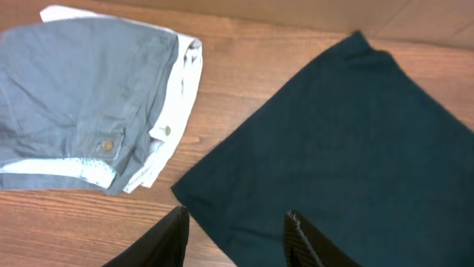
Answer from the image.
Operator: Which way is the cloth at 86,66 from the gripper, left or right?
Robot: left
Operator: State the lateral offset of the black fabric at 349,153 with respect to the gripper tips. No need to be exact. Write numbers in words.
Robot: right by twenty centimetres
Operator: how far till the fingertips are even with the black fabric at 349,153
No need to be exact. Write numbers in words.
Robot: thirty-one centimetres
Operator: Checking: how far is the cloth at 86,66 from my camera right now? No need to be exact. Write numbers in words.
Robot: thirty-five centimetres
